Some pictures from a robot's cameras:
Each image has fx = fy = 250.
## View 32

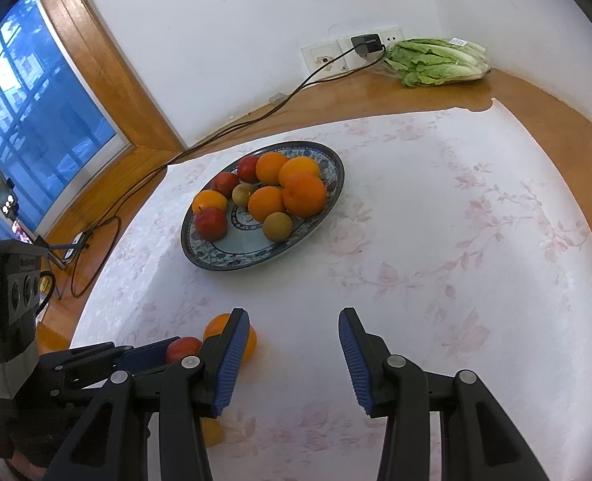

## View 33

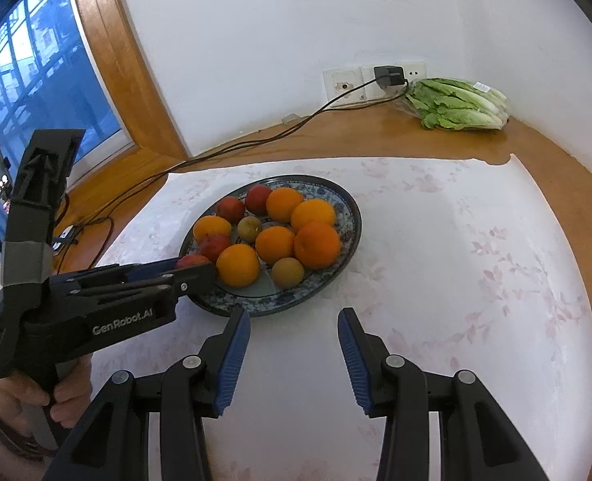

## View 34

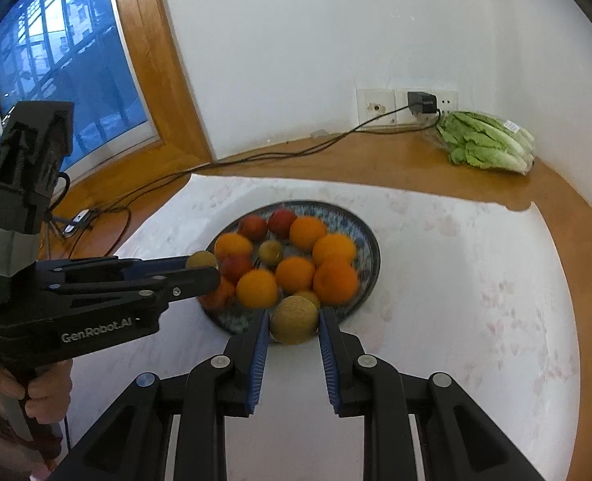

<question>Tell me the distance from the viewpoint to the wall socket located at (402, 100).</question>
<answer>Roughly 17.9 in</answer>
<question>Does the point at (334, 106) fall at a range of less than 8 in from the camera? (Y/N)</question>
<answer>N</answer>
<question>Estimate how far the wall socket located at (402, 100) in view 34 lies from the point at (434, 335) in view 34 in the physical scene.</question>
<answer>Roughly 19.7 in</answer>
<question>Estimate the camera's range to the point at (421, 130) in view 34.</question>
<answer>Roughly 15.4 in</answer>
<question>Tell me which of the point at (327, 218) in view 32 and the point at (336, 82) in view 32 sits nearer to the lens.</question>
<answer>The point at (327, 218) in view 32</answer>
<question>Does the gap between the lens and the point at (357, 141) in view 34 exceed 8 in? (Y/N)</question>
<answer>Y</answer>
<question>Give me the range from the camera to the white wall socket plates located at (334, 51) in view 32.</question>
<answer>Roughly 17.2 in</answer>
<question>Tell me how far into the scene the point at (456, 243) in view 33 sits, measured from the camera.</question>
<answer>Roughly 7.1 in</answer>
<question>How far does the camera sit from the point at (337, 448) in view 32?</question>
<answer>Roughly 3.9 in</answer>
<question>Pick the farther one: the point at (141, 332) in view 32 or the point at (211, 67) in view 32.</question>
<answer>The point at (211, 67) in view 32</answer>
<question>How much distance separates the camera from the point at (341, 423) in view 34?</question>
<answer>Roughly 5.3 in</answer>
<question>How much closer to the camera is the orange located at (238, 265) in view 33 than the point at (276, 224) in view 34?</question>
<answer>2.6 in</answer>
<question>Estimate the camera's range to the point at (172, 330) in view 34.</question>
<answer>Roughly 8.2 in</answer>
